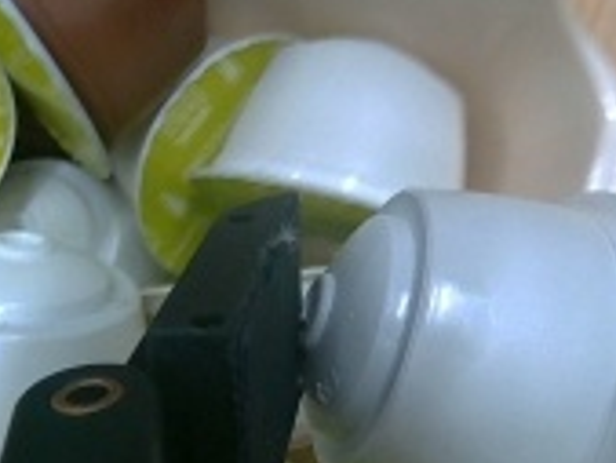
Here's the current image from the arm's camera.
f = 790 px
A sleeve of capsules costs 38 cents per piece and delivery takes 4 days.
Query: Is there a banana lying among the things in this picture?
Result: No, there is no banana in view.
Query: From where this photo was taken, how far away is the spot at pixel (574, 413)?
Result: 82 mm
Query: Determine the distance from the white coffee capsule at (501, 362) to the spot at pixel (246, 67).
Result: 85 mm
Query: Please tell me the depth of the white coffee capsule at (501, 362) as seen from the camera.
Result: 82 mm
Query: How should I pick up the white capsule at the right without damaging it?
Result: Grip it gently around its sides so that the thin plastic doesn't get crushed.
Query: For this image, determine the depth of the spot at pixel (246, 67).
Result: 148 mm
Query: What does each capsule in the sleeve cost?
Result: Each capsule costs 38 cents.
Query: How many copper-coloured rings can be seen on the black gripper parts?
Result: Just one.
